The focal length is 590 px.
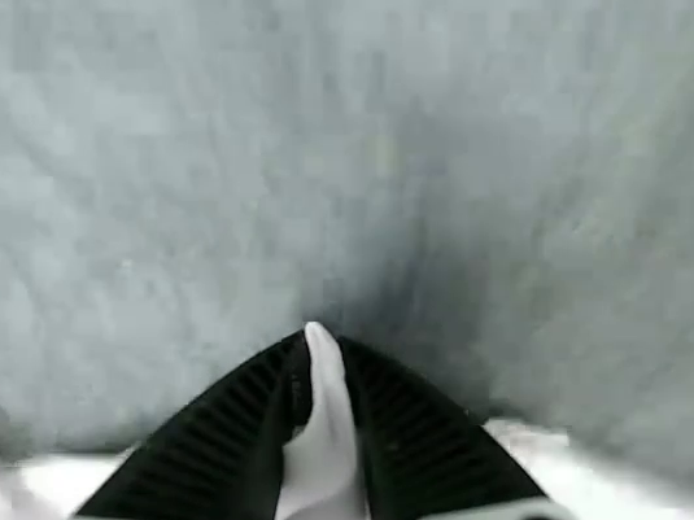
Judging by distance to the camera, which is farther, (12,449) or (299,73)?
(12,449)

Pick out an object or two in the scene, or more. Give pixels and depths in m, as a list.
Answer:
- white shirt (318, 446): 0.116 m

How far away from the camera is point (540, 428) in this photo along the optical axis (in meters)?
0.14

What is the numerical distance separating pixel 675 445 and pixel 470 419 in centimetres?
7.2

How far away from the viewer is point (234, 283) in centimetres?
12.0

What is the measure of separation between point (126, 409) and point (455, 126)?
10.0 centimetres

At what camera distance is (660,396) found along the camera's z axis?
0.13 m

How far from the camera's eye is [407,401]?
104 mm

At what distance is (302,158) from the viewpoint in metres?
0.10

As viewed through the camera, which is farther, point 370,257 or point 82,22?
point 370,257

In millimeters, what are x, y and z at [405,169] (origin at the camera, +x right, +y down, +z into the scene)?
(10, -16, 105)

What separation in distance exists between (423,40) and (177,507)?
78 millimetres

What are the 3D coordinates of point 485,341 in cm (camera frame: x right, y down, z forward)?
(3.0, 1.8, 12.7)

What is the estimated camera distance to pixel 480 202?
109 mm

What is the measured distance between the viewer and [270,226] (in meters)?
0.11

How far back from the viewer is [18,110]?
10.2 cm
